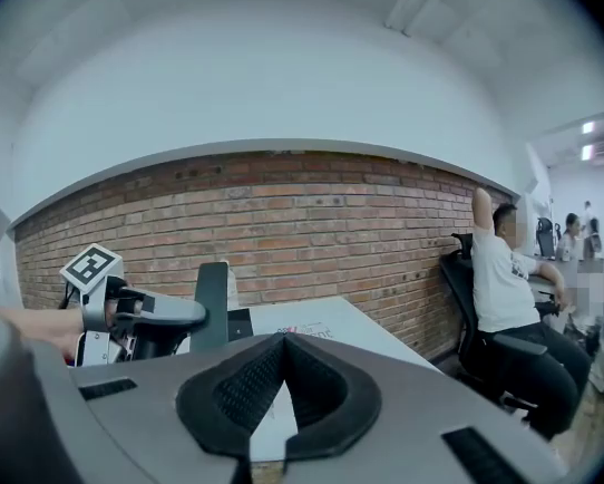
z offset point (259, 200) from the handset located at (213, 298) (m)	0.52
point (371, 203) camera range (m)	0.83
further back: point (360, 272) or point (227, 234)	point (360, 272)
